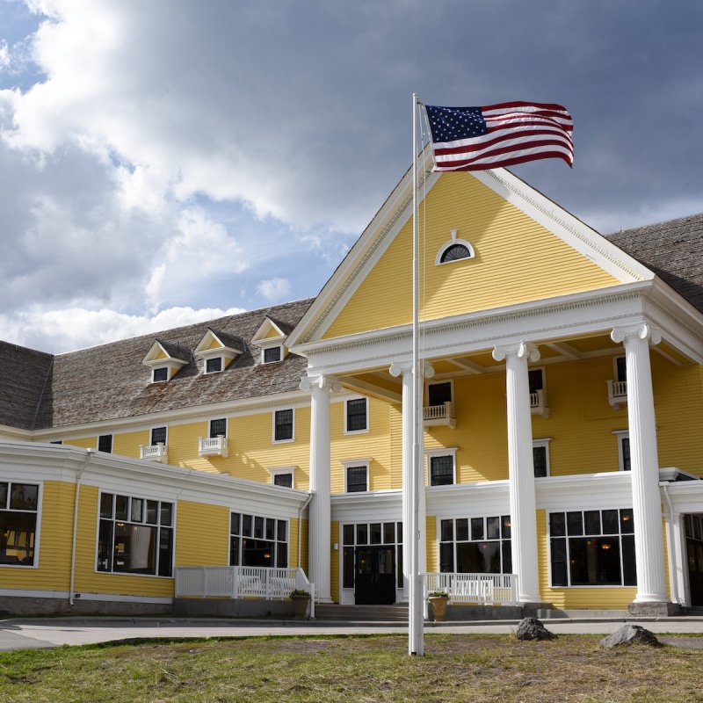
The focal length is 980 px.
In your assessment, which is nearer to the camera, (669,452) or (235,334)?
(669,452)

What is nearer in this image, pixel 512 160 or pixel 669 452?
pixel 512 160

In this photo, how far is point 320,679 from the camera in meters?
13.7

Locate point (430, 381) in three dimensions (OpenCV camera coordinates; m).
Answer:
(3.35, 1.29, 41.75)

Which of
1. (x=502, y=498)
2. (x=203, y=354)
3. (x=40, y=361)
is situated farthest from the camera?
(x=40, y=361)

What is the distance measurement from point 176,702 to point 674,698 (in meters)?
6.18

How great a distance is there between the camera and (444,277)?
3606 cm

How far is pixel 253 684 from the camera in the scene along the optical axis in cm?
1343

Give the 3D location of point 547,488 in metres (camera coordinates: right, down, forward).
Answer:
(6.67, 4.64, 33.25)

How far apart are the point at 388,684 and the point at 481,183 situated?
84.3 ft

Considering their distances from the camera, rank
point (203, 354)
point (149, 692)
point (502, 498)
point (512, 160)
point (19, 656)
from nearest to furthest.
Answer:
point (149, 692) < point (19, 656) < point (512, 160) < point (502, 498) < point (203, 354)

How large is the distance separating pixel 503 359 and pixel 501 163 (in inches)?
611

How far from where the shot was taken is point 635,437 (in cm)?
3100

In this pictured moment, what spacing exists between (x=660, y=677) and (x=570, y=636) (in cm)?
576

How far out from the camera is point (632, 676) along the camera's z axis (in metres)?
13.4

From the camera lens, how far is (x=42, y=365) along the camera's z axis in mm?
60156

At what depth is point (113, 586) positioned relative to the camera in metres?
29.3

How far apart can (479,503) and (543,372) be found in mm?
6991

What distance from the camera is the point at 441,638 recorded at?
63.1ft

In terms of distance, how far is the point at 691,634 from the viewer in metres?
19.0

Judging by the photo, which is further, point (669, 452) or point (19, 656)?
point (669, 452)

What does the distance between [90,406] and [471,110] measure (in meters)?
36.1

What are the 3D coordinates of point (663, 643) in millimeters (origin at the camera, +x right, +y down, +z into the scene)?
(5171, 4850, 16250)
